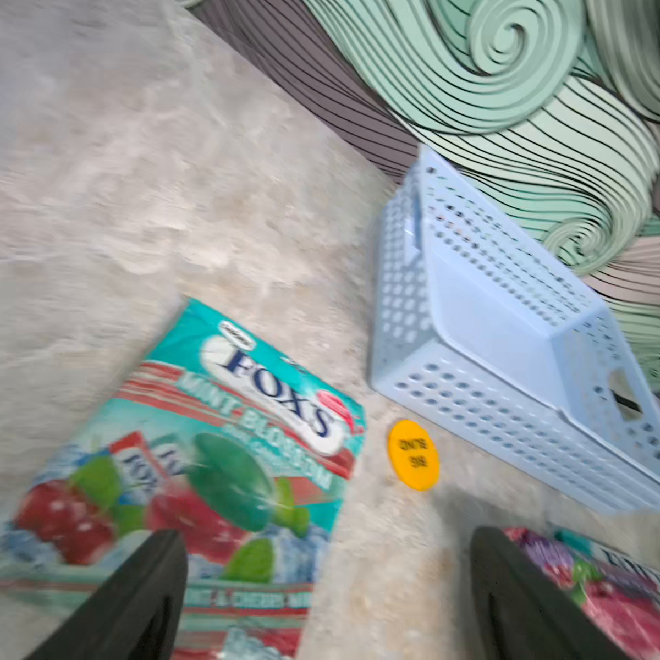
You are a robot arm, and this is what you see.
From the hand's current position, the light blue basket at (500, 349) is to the right.
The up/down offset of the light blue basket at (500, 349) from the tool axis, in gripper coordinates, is 12.5 centimeters down.
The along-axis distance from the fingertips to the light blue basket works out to 32.4 centimeters.
